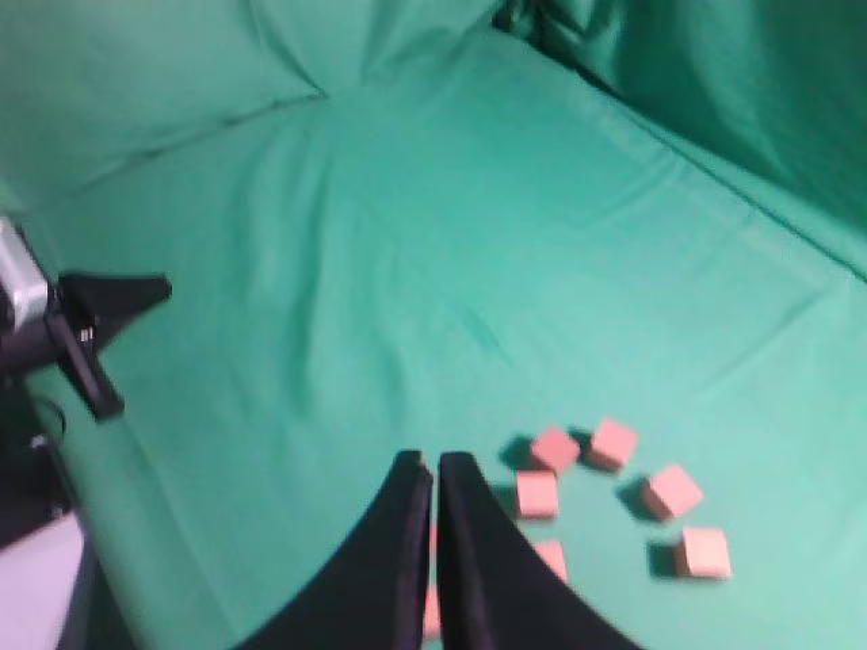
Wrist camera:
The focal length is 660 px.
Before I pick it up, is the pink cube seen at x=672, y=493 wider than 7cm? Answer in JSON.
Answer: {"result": false}
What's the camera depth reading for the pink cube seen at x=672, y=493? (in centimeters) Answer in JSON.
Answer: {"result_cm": 52.2}
